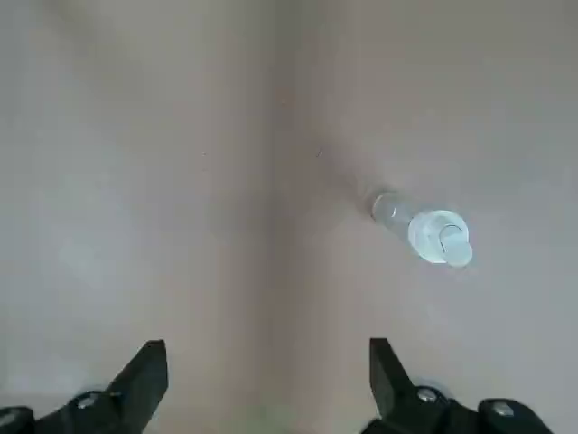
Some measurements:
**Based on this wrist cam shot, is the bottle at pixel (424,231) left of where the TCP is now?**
no

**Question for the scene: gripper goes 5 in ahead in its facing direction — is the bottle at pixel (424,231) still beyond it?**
yes

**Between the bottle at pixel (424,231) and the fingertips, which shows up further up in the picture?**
the bottle at pixel (424,231)

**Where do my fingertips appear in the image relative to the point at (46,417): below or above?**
above

